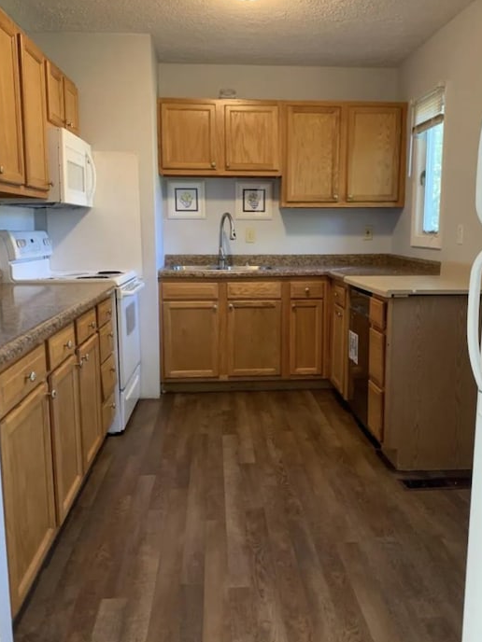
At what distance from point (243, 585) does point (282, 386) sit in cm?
244

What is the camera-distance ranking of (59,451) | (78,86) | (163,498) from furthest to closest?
(78,86) > (163,498) > (59,451)

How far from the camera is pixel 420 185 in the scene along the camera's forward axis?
403cm

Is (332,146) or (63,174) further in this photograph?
(332,146)

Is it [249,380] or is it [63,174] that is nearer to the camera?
[63,174]

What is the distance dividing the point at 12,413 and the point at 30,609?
67 cm

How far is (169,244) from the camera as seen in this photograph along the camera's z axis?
4.54m

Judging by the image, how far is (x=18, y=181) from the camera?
2.56m

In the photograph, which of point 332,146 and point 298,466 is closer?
point 298,466

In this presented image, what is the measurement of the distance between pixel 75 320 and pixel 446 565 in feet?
5.67

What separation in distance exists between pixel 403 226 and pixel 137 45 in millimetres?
2298

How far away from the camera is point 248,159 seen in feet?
13.7

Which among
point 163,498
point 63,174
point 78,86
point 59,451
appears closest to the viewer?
point 59,451

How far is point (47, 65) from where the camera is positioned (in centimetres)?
305

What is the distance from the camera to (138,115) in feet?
12.4

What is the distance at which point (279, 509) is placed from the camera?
2.39m

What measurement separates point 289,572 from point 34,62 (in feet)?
8.65

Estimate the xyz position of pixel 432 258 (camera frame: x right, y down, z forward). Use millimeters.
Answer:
(1289, -423, 3706)

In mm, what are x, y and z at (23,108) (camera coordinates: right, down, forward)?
(-1014, -993, 2661)

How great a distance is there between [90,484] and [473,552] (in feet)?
6.00

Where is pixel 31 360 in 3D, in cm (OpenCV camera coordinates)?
(-66, 12, 177)

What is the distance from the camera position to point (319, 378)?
4.19 m

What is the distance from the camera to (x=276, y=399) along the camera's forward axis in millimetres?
4008
